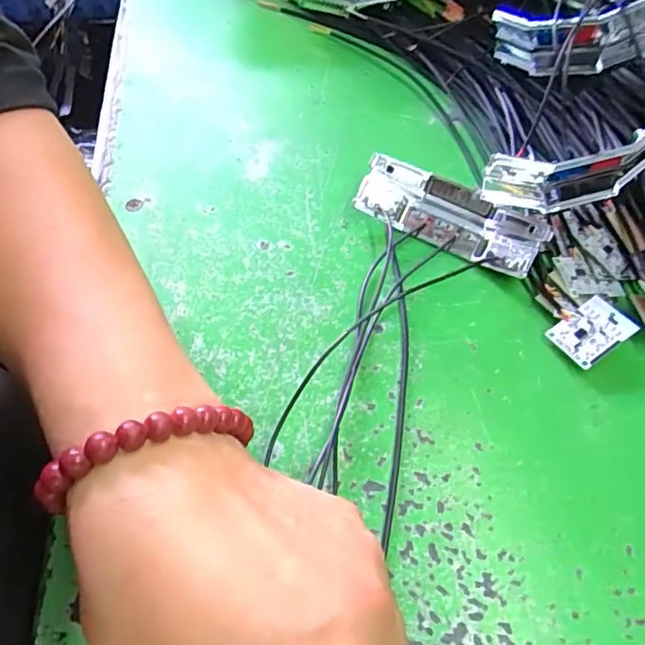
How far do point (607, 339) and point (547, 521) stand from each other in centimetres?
9.0

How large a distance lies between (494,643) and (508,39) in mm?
336

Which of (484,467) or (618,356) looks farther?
(618,356)

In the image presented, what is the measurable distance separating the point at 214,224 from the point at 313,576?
0.672ft

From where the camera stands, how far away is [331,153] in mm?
333

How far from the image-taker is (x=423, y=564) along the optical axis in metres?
0.213

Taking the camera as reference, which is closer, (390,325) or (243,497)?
(243,497)

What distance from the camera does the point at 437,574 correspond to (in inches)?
8.31

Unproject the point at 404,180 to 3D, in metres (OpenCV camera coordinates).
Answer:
(0.045, -0.078, 0.304)

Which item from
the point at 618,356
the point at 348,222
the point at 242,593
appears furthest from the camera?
the point at 348,222

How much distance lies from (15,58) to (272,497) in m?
0.206

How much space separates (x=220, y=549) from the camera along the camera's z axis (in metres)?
0.140

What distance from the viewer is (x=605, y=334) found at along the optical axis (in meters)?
0.259

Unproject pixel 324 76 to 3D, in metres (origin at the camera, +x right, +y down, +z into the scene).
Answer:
(0.001, -0.168, 0.380)

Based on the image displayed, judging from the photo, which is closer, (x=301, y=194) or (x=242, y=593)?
(x=242, y=593)

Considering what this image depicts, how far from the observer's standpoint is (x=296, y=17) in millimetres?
416

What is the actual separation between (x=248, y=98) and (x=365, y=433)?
245 mm

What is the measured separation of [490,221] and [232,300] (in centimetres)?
14.3

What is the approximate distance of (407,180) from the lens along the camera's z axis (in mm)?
304

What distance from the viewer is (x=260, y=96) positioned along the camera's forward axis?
0.371 metres

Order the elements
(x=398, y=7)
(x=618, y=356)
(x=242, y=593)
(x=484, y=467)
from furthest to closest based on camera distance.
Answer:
(x=398, y=7), (x=618, y=356), (x=484, y=467), (x=242, y=593)

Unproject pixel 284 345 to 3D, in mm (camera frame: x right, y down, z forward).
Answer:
(-18, 11, 263)

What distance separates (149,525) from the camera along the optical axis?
13.8 centimetres
